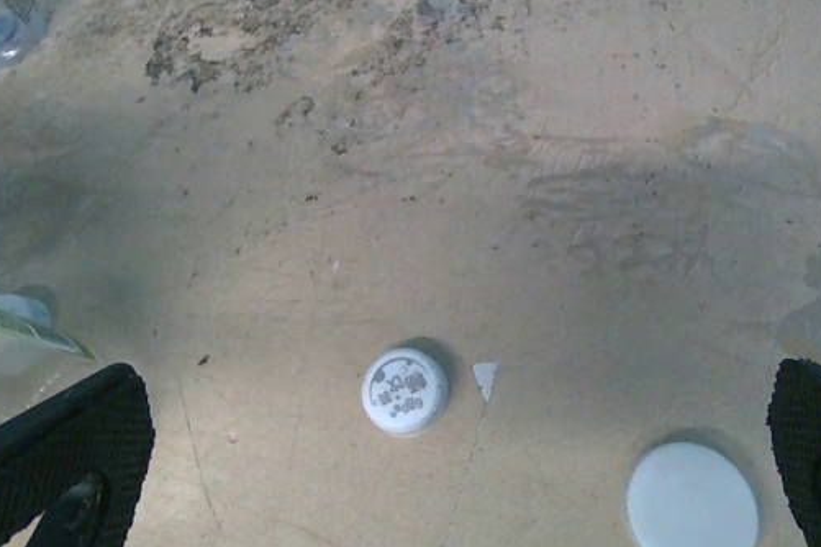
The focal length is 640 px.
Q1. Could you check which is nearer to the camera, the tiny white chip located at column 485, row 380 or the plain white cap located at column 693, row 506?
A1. Looks like the plain white cap.

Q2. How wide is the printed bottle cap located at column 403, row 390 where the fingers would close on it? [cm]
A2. The printed bottle cap located at column 403, row 390: about 3.0 cm.

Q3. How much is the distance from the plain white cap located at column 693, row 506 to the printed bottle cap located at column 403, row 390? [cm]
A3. Estimated: 10.2 cm.

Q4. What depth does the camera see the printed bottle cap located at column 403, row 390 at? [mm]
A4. Approximately 227 mm.

